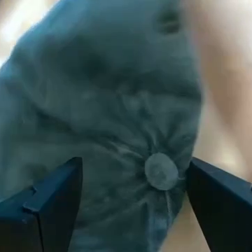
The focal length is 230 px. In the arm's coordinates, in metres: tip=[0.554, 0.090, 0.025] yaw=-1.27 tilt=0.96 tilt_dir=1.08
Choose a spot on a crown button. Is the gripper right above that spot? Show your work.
Crown button: at (160, 170)
Spot straight below the gripper: (142, 166)
Error right in the image ≈ 0.008 m
Error up in the image ≈ -0.002 m
Image right, in the arm's axes = (cos(yaw), sin(yaw)) = (cos(-1.27), sin(-1.27)) = (0.296, -0.955)
Image up, in the arm's axes = (-sin(yaw), cos(yaw)) = (0.955, 0.296)
Move = error right * image right + error up * image up = 0.008 * (0.296, -0.955) + (-0.002) * (0.955, 0.296) = (0.000, -0.008) m
Target = tip + move = (0.554, 0.090) + (0.000, -0.008) = (0.554, 0.082) m
Length of the move = sqrt(0.000^2 + (-0.008)^2) = 0.008 m
Lined up (within 0.02 m)? 0.008 < 0.02, so yes
